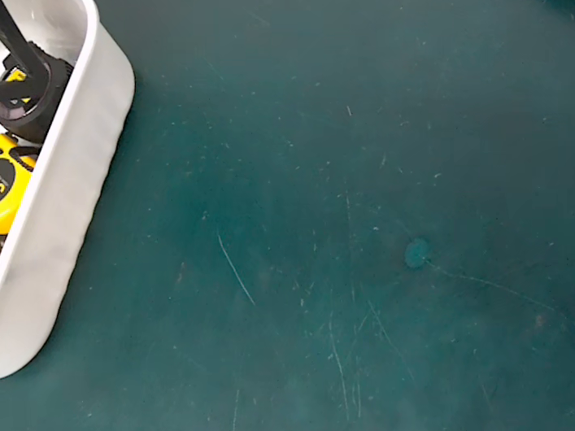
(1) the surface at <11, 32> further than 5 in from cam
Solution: Yep
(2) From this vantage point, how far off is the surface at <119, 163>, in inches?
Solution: 15.0
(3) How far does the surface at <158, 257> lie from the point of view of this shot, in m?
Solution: 0.345
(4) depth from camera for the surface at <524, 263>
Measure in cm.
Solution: 27.6
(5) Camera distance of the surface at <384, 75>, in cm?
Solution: 34.0
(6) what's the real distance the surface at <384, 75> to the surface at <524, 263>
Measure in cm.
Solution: 13.6
